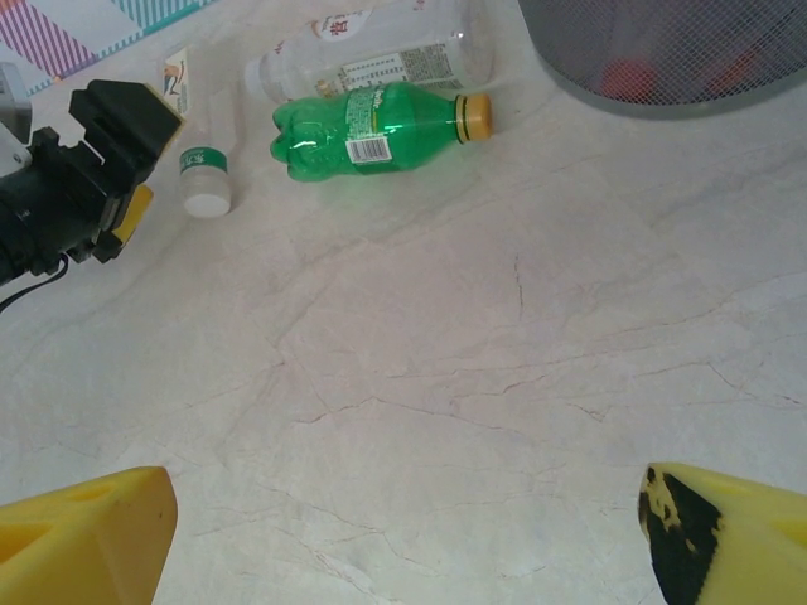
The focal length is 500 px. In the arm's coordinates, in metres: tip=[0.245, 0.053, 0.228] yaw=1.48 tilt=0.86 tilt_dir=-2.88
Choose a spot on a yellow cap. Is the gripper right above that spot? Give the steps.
Yellow cap: pixel (474, 110)
Going straight down, the gripper lands at: (548, 478)
Gap right in the picture ≈ -0.018 m
Gap up in the picture ≈ 0.227 m
Picture right, in the arm's axes = (cos(yaw), sin(yaw)) = (cos(1.48), sin(1.48)) = (0.091, 0.996)
Picture up, in the arm's axes = (-sin(yaw), cos(yaw)) = (-0.996, 0.091)
Move = gap right · picture right + gap up · picture up = -0.018 · (0.091, 0.996) + 0.227 · (-0.996, 0.091) = (-0.228, 0.003) m
Goal = tip + move = (0.245, 0.053) + (-0.228, 0.003) = (0.017, 0.056) m
Distance to move = √((-0.228)² + 0.003²) = 0.228 m
Lined up (within 0.02 m)? 0.228 ≥ 0.02, so no
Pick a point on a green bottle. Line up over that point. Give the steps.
Green bottle: pixel (391, 126)
Going straight down, the gripper lands at: (548, 478)
Gap right in the picture ≈ -0.072 m
Gap up in the picture ≈ 0.223 m
Picture right, in the arm's axes = (cos(yaw), sin(yaw)) = (cos(1.48), sin(1.48)) = (0.091, 0.996)
Picture up, in the arm's axes = (-sin(yaw), cos(yaw)) = (-0.996, 0.091)
Move = gap right · picture right + gap up · picture up = -0.072 · (0.091, 0.996) + 0.223 · (-0.996, 0.091) = (-0.229, -0.051) m
Goal = tip + move = (0.245, 0.053) + (-0.229, -0.051) = (0.016, 0.002) m
Distance to move = √((-0.229)² + (-0.051)²) = 0.235 m
Lined up already (within 0.02 m)? 0.235 ≥ 0.02, so no
